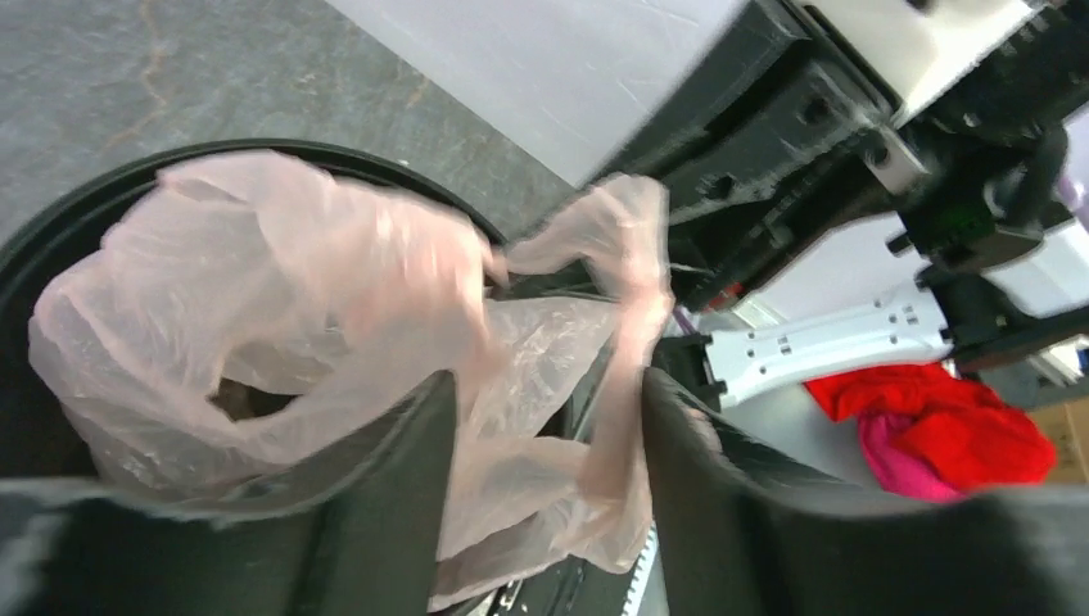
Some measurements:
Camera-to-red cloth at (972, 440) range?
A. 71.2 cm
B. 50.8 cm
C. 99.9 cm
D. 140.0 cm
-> A
